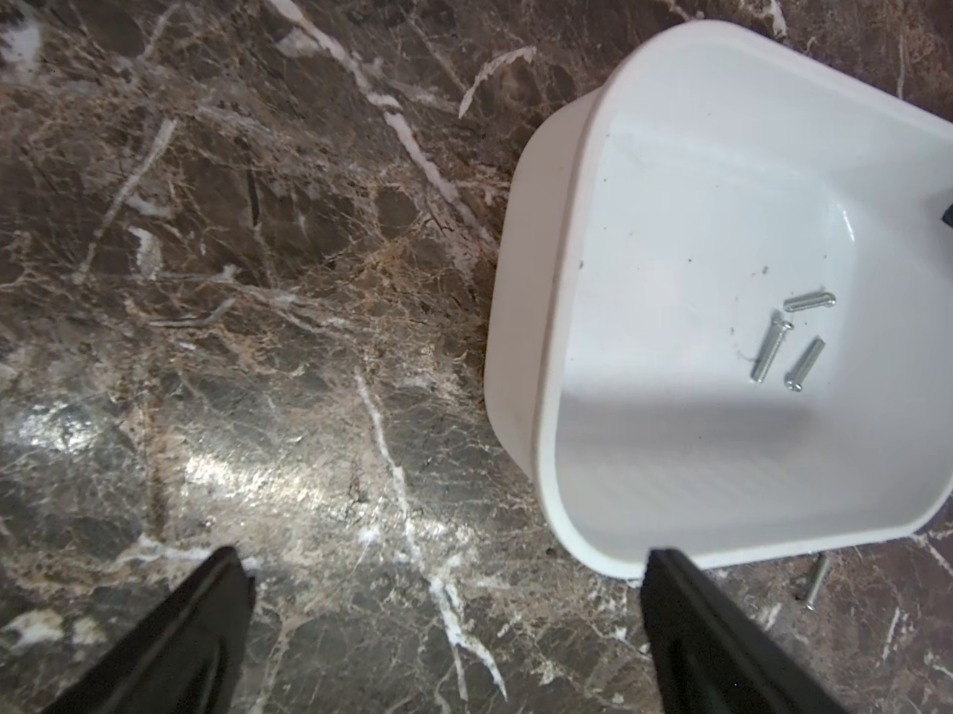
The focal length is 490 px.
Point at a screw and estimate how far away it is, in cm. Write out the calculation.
Position in the image: (797, 373)
Endpoints: (790, 389), (818, 337)
Size in pixels = √((818 − 790)² + (389 − 337)²) = 59 px
Physical size ≈ 3.2 cm
Depth = focal length × physical size ÷ size in pixels = 490 × 3.2 ÷ 59 = 26.6 cm
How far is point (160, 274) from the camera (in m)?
0.155
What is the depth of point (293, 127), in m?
0.163
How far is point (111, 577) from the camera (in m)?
0.162
